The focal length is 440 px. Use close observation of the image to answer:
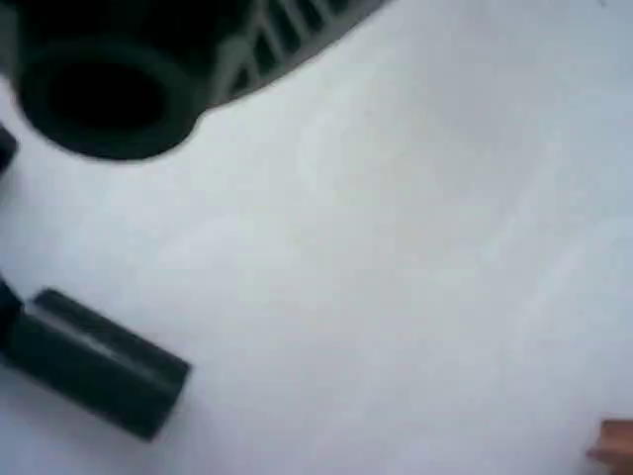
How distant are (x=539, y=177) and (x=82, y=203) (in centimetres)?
24.0

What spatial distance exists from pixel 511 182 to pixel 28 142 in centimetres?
24.8

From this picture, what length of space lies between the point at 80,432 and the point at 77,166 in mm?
147

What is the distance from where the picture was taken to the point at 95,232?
22.9cm

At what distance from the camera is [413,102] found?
0.230m

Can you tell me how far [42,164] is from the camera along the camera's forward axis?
0.722 feet

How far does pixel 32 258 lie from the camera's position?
0.751ft

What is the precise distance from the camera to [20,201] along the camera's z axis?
8.77 inches

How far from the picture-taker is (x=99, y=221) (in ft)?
0.748

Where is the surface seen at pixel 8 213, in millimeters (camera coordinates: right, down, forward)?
(-160, -12, 223)

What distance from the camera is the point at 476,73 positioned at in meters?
0.229

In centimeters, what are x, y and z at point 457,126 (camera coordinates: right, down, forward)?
(6.8, -5.9, 23.4)

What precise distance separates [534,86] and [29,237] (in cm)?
27.1

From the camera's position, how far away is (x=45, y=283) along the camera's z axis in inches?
9.13
